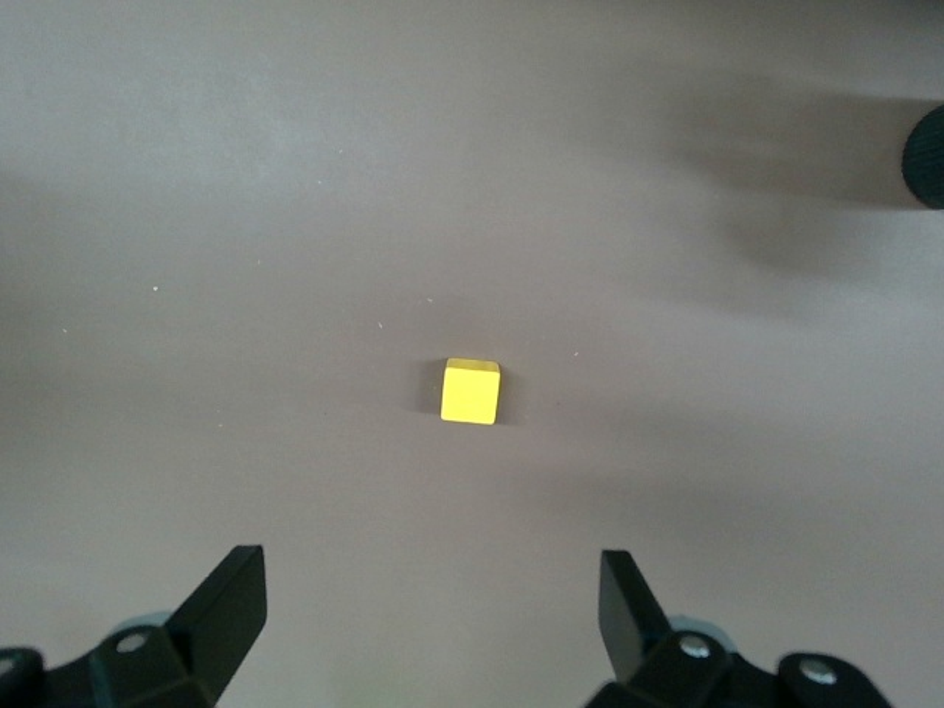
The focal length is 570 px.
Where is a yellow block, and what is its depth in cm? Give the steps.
Pixel: (469, 382)
Edges: (467, 422), (474, 361)
Apparent size = √((474 - 467)² + (422 - 361)²) = 61 px
Real size ≈ 5.7 cm
Depth = focal length · real size / apparent size = 570 · 5.7 / 61 = 53.3 cm
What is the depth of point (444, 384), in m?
0.569
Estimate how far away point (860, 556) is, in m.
0.601
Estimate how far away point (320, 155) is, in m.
0.529
